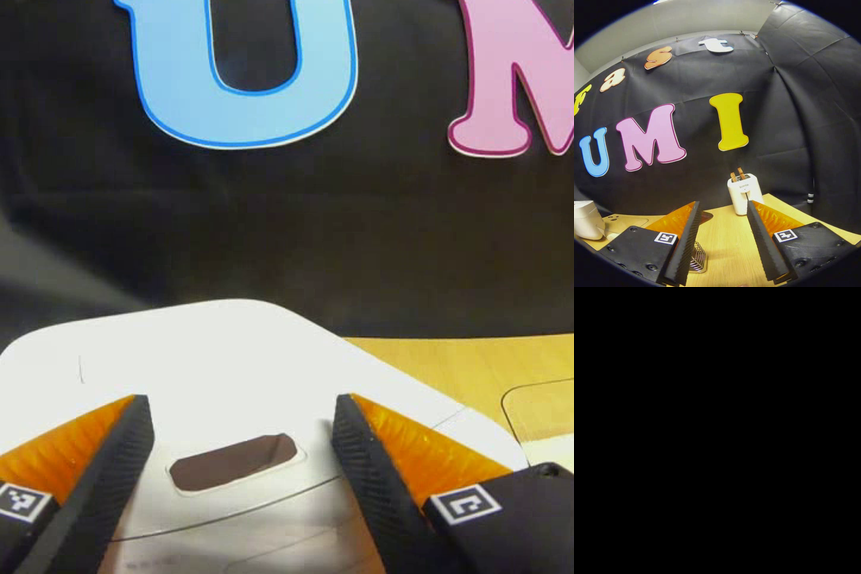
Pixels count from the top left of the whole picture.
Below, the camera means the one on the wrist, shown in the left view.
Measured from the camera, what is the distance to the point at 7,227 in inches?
21.33

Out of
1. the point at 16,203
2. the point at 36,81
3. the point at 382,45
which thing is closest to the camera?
the point at 382,45

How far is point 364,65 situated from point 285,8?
131 mm

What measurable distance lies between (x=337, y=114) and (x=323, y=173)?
0.286ft

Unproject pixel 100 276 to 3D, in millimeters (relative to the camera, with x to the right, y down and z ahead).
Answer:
(-316, -16, 594)

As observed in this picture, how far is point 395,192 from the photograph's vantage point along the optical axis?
468 mm

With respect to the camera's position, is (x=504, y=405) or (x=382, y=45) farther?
(x=504, y=405)

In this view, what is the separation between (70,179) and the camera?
504 mm

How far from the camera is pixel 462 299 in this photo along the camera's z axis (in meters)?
0.541

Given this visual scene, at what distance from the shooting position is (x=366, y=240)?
1.666 feet

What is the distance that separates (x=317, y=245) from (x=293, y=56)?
0.943ft

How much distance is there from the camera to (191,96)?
1.391 feet

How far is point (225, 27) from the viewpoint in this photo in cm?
37.6

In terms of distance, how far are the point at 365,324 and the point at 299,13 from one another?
508 mm

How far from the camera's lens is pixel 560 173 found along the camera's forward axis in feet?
1.349

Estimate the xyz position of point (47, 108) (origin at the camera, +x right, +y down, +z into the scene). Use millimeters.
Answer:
(-374, -312, 449)

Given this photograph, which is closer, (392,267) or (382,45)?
(382,45)
